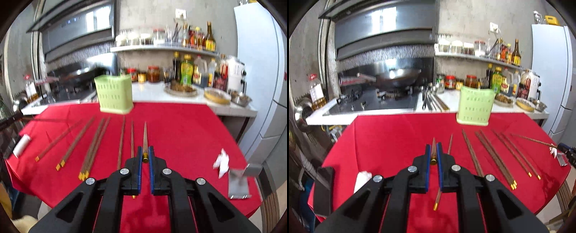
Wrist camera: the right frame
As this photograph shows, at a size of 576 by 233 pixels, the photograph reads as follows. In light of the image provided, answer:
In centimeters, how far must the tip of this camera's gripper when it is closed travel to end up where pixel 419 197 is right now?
14.8

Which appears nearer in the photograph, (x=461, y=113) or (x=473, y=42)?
(x=461, y=113)

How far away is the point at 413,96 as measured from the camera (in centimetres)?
67.1

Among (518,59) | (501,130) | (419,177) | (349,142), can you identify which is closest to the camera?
(419,177)

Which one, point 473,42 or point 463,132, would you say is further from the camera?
point 473,42

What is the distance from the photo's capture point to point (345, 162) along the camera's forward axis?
246 mm

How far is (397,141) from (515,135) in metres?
0.462

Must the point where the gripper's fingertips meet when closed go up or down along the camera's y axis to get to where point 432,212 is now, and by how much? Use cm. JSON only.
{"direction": "down", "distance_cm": 15.0}

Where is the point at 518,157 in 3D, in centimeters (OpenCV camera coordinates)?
(28.5, 12.1, 27.0)

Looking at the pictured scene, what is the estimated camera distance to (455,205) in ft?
0.587

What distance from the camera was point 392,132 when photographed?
0.383 meters

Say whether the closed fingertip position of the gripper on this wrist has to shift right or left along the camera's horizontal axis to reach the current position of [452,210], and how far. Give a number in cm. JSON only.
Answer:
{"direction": "right", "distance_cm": 4.2}

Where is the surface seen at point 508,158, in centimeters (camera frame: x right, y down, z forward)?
(24.1, 11.8, 27.4)

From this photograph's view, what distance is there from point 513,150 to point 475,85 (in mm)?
657

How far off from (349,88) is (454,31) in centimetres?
105.4

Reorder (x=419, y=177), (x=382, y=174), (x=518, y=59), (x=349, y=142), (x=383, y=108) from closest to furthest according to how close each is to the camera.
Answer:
(x=419, y=177) → (x=382, y=174) → (x=349, y=142) → (x=383, y=108) → (x=518, y=59)

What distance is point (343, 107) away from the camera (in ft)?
1.865

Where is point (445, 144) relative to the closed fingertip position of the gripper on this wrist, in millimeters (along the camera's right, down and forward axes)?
(42, 40, 209)

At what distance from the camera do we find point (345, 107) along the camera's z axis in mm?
574

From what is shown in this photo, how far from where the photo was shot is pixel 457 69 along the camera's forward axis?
0.813 meters

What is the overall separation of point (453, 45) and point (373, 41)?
2.036ft

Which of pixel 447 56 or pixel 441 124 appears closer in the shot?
pixel 441 124

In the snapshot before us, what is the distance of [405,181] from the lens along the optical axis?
0.209 feet

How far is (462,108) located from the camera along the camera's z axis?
415 mm

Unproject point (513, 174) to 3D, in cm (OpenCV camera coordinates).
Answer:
(23.0, 15.2, 22.3)

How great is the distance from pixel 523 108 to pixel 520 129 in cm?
32.9

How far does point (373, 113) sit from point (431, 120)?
0.305 metres
